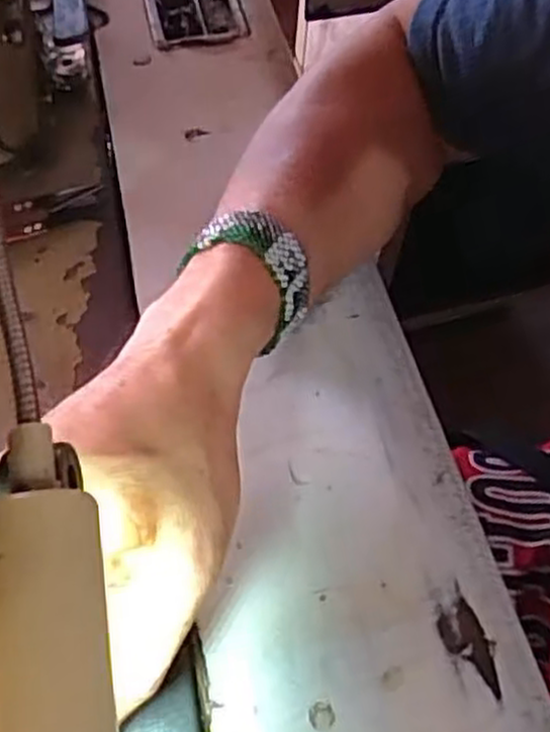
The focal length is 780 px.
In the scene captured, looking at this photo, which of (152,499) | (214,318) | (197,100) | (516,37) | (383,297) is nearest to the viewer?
(152,499)

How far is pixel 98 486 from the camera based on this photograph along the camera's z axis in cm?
23.2

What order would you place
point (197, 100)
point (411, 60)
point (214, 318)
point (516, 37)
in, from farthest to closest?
point (197, 100)
point (411, 60)
point (516, 37)
point (214, 318)

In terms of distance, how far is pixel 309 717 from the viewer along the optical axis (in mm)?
286

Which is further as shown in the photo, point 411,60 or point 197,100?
point 197,100

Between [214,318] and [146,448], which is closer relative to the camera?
[146,448]

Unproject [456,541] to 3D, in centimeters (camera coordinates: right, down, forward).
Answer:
(7.1, 6.8, 32.7)

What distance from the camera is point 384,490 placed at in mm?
326

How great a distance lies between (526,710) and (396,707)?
4.7 centimetres

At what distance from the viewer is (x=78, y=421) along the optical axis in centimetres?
24.8

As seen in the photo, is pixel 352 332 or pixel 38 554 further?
pixel 352 332

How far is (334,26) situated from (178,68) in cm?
21.1

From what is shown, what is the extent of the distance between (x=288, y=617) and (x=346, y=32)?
1.582 feet

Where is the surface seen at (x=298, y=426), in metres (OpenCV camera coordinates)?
(0.010, 0.024, 0.338)

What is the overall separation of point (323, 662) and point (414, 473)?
3.31 inches

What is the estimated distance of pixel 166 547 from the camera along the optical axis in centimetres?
24.4

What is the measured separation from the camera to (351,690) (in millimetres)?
290

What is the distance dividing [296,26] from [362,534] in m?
0.441

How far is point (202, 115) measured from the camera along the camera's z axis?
43.1cm

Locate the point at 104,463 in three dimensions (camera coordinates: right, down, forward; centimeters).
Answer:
(-5.0, 2.8, 23.4)

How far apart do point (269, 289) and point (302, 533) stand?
0.315 ft

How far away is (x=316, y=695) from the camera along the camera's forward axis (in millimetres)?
289

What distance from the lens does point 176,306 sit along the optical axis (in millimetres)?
285
